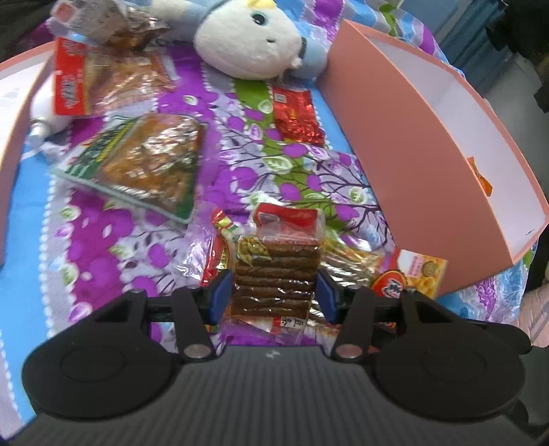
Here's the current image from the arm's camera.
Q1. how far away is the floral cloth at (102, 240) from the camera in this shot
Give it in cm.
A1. 17.1 centimeters

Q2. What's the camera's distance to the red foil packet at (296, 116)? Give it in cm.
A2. 30.2 centimeters

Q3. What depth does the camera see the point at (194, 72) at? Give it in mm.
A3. 286 millimeters

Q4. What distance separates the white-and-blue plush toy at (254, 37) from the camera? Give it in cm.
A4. 23.7 centimeters

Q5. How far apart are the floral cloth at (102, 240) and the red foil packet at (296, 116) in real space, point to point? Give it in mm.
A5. 254 millimeters

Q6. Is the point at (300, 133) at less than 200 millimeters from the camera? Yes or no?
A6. No

